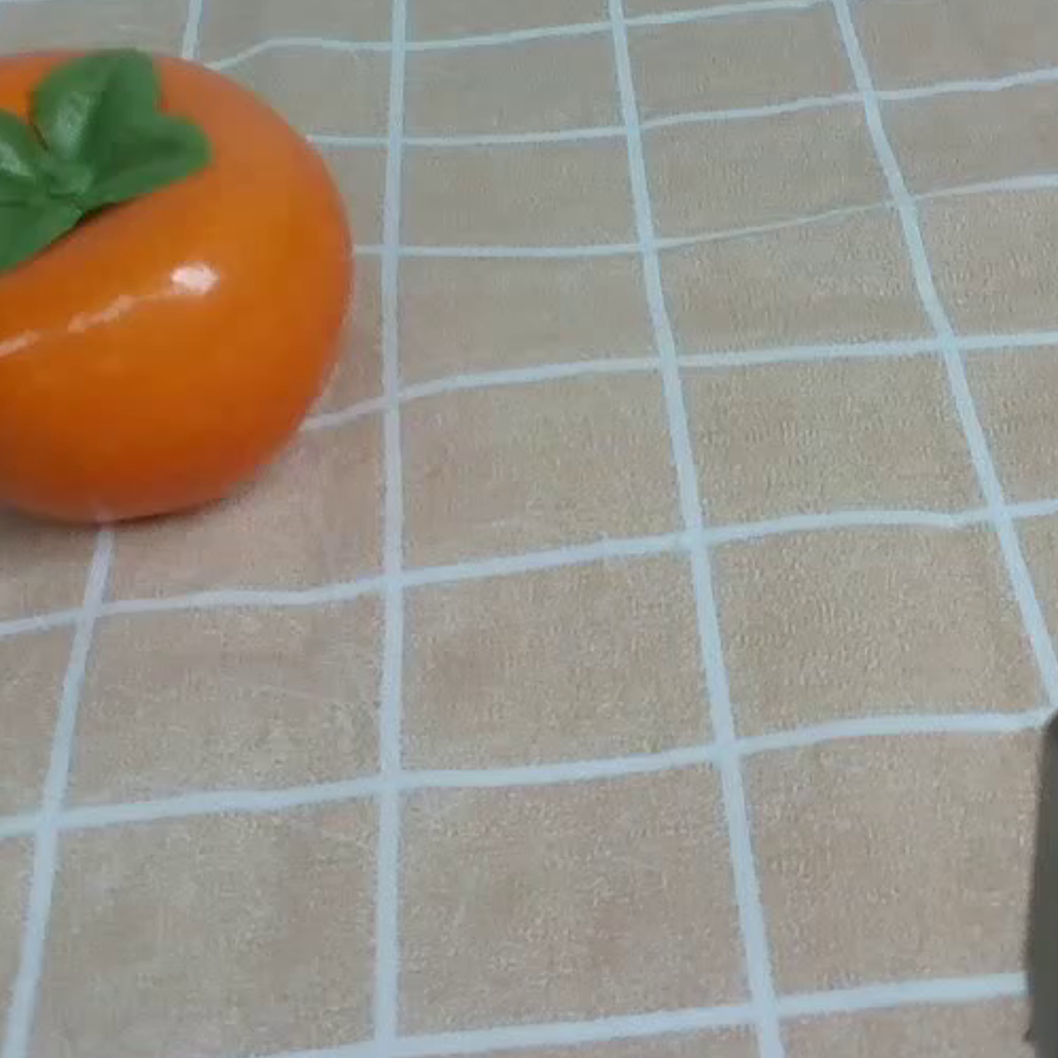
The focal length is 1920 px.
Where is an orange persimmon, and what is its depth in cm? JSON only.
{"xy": [79, 293], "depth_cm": 28.0}
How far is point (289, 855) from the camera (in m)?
0.27
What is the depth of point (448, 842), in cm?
26.4
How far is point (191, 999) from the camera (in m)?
0.25
